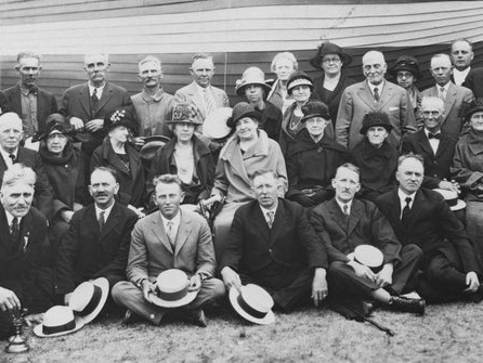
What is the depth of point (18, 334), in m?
4.25
